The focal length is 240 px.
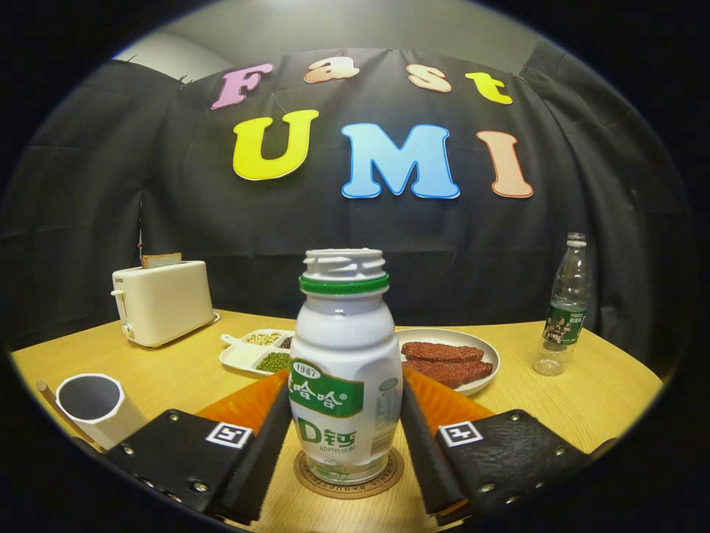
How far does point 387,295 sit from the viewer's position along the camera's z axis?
2.083ft

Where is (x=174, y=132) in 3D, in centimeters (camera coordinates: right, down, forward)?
(-77.6, -69.0, 66.3)

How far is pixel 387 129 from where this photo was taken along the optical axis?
60.5cm

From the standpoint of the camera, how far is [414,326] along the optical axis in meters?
0.633

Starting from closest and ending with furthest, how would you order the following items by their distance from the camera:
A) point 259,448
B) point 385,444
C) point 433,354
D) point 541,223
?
point 259,448, point 385,444, point 433,354, point 541,223

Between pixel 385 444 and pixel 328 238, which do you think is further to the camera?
pixel 328 238

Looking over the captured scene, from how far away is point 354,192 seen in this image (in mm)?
624

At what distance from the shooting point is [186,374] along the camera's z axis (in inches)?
9.53

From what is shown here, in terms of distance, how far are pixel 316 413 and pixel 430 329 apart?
1.164 feet

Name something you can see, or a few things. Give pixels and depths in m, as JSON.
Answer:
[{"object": "bottle", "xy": [342, 370], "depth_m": 0.083}, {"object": "tabletop", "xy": [180, 370], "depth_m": 0.248}]

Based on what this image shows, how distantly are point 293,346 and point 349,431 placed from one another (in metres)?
0.052

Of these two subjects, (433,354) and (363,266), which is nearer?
(363,266)

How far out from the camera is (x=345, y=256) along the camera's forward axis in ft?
0.286

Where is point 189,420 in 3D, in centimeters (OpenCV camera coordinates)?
(-6.3, 6.7, 5.7)

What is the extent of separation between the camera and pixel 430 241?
2.020 feet

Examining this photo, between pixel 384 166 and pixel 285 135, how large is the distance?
1.094ft

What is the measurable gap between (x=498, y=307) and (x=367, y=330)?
26.53 inches

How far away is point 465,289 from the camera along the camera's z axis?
615 mm
